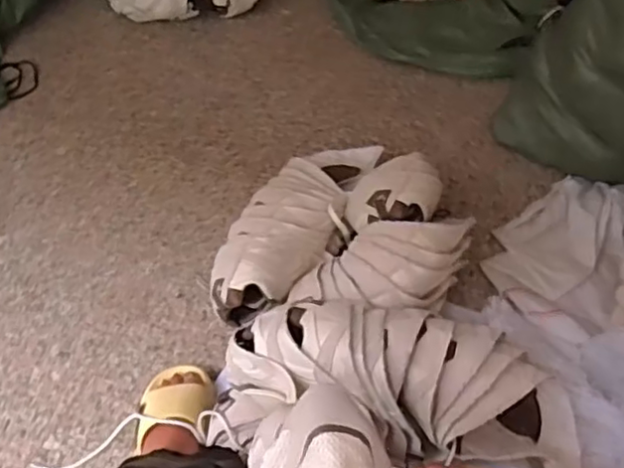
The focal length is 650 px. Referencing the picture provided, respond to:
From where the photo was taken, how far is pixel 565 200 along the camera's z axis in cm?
118.8

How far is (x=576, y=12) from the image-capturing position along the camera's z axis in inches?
41.36

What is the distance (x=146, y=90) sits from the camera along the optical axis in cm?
141.8

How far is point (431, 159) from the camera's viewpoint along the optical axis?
1.291 m

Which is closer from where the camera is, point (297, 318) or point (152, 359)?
point (297, 318)

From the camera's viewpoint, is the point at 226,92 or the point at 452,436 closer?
the point at 452,436

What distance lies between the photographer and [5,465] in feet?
2.828

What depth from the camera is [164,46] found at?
1.533 metres

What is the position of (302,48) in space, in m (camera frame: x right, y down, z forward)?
(-0.023, -0.441, 1.522)

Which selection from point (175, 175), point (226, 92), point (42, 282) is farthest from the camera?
point (226, 92)

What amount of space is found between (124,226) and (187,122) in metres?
0.307

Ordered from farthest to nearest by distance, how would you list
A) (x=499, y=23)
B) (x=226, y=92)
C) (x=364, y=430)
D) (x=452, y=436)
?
(x=499, y=23) > (x=226, y=92) > (x=452, y=436) > (x=364, y=430)

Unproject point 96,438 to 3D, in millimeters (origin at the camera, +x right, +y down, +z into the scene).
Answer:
(-302, 287, 892)

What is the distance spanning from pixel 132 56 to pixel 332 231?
2.536 ft

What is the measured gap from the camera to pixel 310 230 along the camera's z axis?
1.037m

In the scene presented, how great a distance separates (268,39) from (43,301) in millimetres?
842

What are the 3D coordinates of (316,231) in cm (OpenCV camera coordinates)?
(0.6, -0.5, 103.9)

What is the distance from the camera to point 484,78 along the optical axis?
1.480m

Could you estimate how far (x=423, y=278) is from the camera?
3.113ft

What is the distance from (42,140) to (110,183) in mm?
209

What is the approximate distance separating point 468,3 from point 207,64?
68.3cm

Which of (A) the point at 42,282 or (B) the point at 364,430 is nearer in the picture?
(B) the point at 364,430

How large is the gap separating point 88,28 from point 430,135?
35.09 inches
